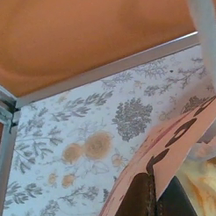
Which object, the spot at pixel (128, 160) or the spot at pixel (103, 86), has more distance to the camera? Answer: The spot at pixel (103, 86).
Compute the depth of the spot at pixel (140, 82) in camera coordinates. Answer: ~48.7 cm.
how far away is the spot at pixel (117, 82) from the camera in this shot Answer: ~51.1 cm.
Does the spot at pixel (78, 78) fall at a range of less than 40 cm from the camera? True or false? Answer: False.
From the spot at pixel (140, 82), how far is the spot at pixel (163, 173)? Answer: ~40.2 cm.
